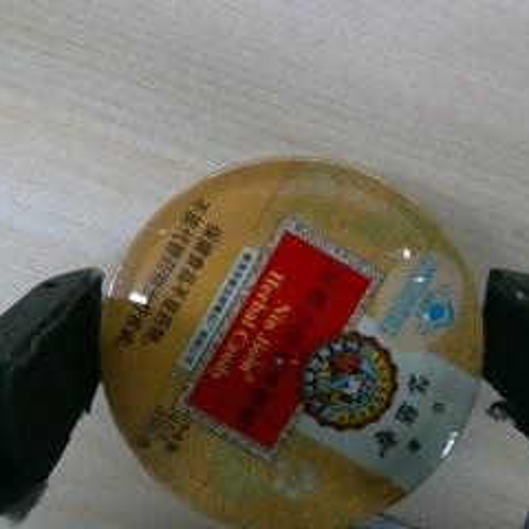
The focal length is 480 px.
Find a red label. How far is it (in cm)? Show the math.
Location: (307, 292)
Edges: (230, 423), (328, 256)
Span in pixels = sqrt((328 - 230)^2 + (423 - 256)^2) = 194 px
True span ≈ 3.5 cm
Distance from the camera = focal length * true span / span in pixels = 480 * 3.5 / 194 = 8.7 cm
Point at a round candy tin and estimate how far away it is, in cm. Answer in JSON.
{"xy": [292, 320], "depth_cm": 8.5}
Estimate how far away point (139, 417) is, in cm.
8.4
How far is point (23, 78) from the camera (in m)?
0.105
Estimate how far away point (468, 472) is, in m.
0.114
